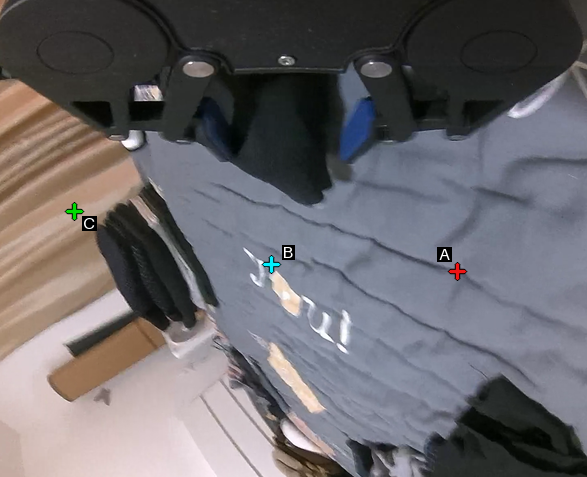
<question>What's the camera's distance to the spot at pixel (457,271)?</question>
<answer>6.1 inches</answer>
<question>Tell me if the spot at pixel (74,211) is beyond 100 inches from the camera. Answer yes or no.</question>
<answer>no</answer>
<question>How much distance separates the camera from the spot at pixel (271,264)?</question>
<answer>14.2 inches</answer>
